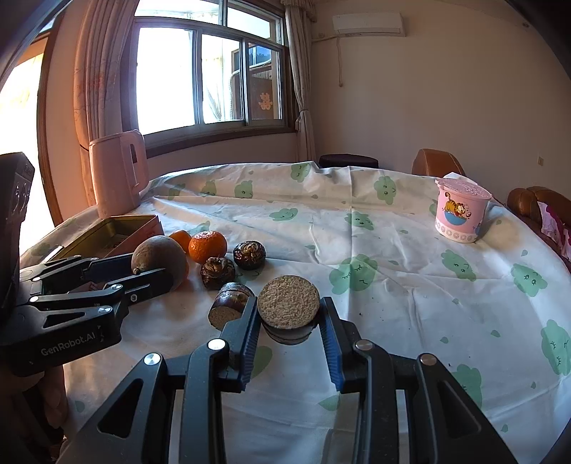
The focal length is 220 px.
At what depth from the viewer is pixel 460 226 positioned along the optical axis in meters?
0.259

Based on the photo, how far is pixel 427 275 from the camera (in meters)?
0.211

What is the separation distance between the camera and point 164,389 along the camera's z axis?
0.177 feet

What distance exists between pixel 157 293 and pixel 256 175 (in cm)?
37.1

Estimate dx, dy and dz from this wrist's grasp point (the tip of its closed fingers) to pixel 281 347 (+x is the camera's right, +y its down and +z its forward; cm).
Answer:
(-0.6, 4.0, 2.3)

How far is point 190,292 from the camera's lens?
0.207 m

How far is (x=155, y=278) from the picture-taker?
129 millimetres

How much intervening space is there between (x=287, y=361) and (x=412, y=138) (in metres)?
2.472

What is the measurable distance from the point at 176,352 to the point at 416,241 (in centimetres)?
31.6

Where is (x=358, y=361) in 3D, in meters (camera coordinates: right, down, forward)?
(0.026, 0.042, 0.069)

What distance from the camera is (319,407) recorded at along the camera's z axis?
108mm

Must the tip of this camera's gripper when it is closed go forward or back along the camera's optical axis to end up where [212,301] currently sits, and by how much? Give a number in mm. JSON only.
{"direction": "forward", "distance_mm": 67}

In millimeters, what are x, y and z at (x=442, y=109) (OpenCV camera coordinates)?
(1582, -1403, 1490)

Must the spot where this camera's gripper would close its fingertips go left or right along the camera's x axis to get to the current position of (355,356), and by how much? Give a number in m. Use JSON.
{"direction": "right", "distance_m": 0.024}

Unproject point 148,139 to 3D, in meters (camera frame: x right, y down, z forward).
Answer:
(-0.867, -0.664, 1.046)

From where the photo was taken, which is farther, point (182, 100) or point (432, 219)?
point (182, 100)

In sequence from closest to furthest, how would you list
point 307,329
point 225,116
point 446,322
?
1. point 307,329
2. point 446,322
3. point 225,116

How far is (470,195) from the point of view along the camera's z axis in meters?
0.231

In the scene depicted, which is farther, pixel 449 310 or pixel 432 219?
pixel 432 219

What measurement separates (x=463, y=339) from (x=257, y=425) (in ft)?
0.578

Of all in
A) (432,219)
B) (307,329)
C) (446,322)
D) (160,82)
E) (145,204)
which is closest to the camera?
(307,329)

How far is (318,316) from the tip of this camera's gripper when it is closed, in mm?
29

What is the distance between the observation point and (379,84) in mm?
1732

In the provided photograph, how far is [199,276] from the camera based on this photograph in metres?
0.229

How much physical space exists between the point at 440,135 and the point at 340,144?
3.847 ft

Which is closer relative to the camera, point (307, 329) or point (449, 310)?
point (307, 329)

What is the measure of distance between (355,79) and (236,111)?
138.4cm
